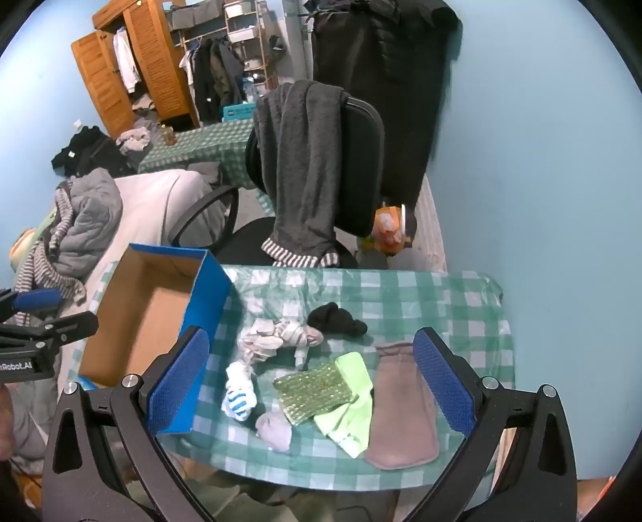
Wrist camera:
I want to know how far the white-and-blue striped sock @ 239,396 is from the camera. Give it in centimeters.
Answer:
~31.5 cm
What is the distance between the camera and the spot at pixel 441,153? Give it in centimeters.
Answer:
~79.7 cm
distance camera the lime sock @ 351,406
Give it in centimeters.
Answer:
~32.3 cm
Distance of the spot at pixel 250,137 from camera < 100 cm? Answer yes or no.
Answer:
Yes
What's farther from the viewpoint: the spot at pixel 266,423 or the green patterned cloth @ 315,392?
Answer:
The green patterned cloth @ 315,392
In this picture, how far from the camera is the black sock @ 337,319? Give it in centimeters.
Answer:
~38.4 cm
Looking at this photo, is the brown sock @ 401,406 farther from the camera than the spot at pixel 209,233? Answer yes or no.
Answer:
No
What depth does the camera see the spot at pixel 353,109 at? Give it in centimeters.
Answer:
~49.9 cm
